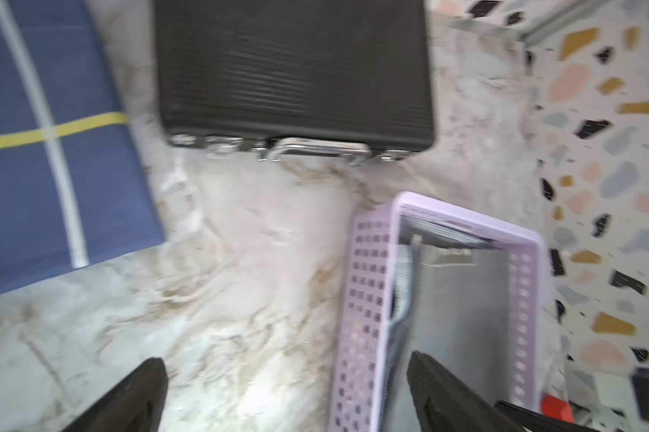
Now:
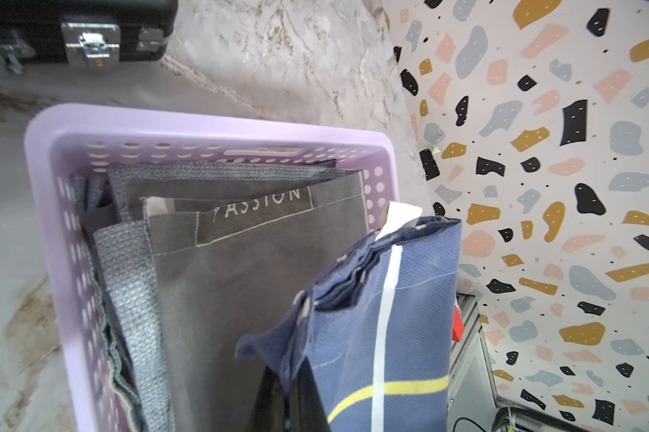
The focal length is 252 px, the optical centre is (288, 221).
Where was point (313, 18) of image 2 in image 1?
[482, 139]
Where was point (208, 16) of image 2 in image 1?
hidden
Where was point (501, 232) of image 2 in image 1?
[634, 350]
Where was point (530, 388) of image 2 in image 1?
out of view
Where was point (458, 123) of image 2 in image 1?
[595, 234]
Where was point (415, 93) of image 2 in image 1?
[549, 199]
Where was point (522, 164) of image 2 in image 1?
out of view
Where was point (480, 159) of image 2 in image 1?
[616, 272]
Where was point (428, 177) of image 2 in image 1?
[554, 274]
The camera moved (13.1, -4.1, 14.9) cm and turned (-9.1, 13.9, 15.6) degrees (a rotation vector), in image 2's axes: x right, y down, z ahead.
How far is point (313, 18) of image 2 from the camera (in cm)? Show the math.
Same point in image 1: (482, 139)
Lens distortion: small, but non-square pixels can throw off triangulation
Estimated depth ≈ 29.2 cm
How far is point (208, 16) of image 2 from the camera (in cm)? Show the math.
Same point in image 1: hidden, so can't triangulate
Estimated depth ≈ 22.1 cm
